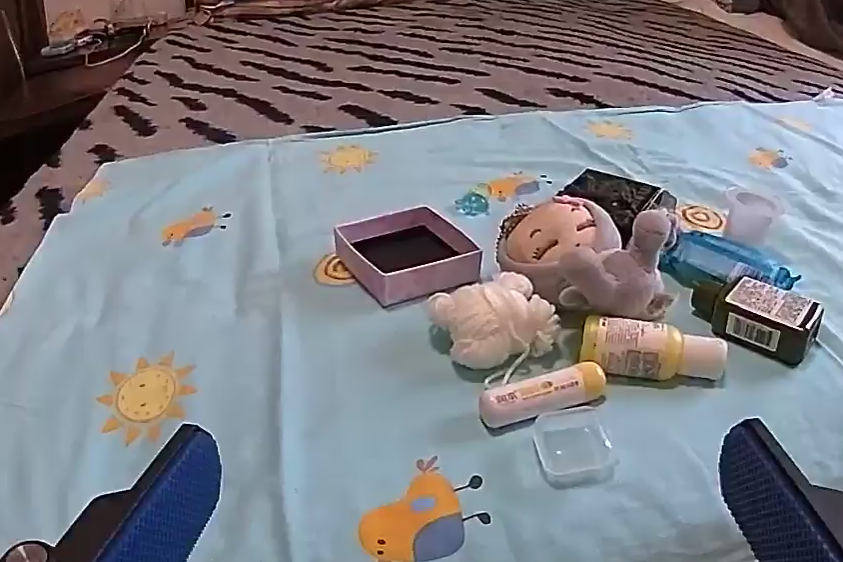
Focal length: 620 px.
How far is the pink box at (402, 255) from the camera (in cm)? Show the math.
Actual span: about 8.7 cm
Opposite edges: (349, 269), (470, 239)
Span in pixels = sqrt((470 - 349)^2 + (269 - 239)^2) = 125 px
Depth = focal length * actual span / span in pixels = 620 * 8.7 / 125 = 43.2 cm
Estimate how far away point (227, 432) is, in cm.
29.2
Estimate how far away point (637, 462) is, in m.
0.28
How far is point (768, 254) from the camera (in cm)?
43.4
